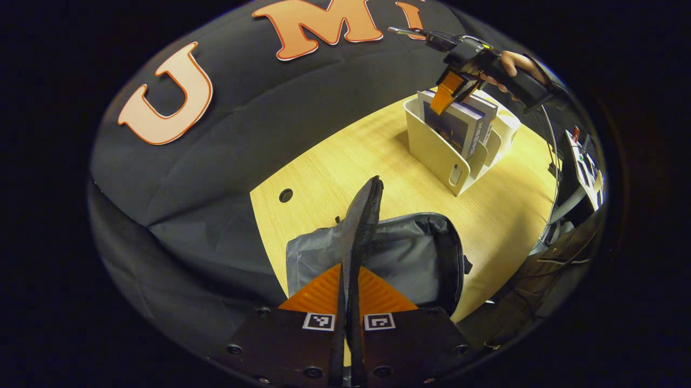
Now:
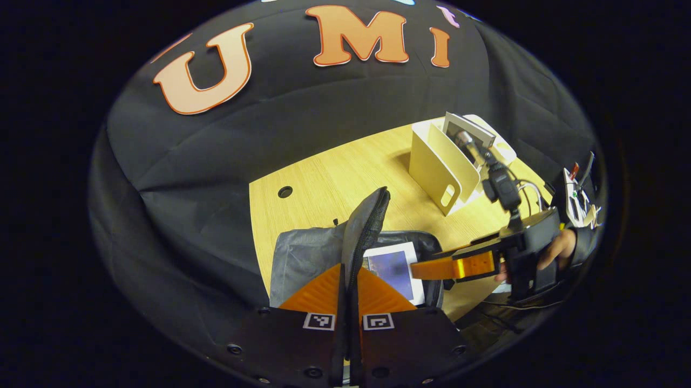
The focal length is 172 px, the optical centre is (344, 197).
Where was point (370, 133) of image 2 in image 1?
[361, 116]
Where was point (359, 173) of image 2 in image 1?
[357, 163]
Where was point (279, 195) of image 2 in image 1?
[280, 200]
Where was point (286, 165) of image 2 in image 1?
[282, 166]
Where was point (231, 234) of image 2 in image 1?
[245, 243]
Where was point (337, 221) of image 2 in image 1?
[338, 218]
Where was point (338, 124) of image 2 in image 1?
[323, 115]
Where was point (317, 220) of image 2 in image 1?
[321, 219]
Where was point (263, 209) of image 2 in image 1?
[267, 216]
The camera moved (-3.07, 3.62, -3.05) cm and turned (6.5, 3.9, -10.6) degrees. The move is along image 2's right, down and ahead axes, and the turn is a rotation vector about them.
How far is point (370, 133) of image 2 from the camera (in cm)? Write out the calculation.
In image 1: (361, 116)
Lens distortion: too large to triangulate
Depth ≈ 73.7 cm
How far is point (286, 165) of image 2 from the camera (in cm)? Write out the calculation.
In image 1: (282, 166)
Lens distortion: too large to triangulate
Depth ≈ 67.8 cm
